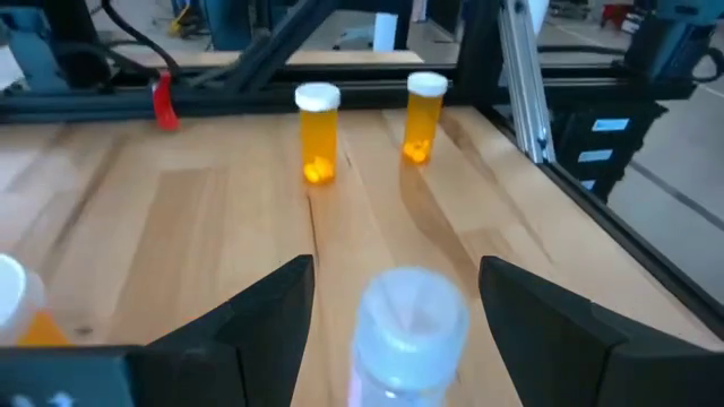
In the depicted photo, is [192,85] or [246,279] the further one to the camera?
[192,85]

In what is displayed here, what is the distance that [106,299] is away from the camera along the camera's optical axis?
0.546 feet

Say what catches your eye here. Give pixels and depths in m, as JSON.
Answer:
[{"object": "small white-capped bottle", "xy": [406, 329], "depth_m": 0.099}]

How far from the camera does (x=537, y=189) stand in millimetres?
261

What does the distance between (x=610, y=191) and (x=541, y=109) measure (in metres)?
0.255

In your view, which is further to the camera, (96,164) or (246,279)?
(96,164)

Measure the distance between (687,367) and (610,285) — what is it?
176 millimetres

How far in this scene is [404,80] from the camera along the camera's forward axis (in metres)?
0.377

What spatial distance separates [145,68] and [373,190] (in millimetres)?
227

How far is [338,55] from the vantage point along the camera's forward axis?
43.1 centimetres

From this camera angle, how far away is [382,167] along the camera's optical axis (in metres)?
0.268

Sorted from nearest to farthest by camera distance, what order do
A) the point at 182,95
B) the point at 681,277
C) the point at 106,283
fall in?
1. the point at 106,283
2. the point at 681,277
3. the point at 182,95

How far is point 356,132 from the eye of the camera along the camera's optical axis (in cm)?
30.8

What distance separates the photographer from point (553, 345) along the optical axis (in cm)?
7.1

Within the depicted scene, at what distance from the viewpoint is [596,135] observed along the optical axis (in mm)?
403

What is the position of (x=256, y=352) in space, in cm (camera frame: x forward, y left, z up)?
(6.4, 1.9, -2.6)

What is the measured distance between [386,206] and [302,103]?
0.081 m

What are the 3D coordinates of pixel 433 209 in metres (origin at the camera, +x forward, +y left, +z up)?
(0.234, -0.044, -0.002)
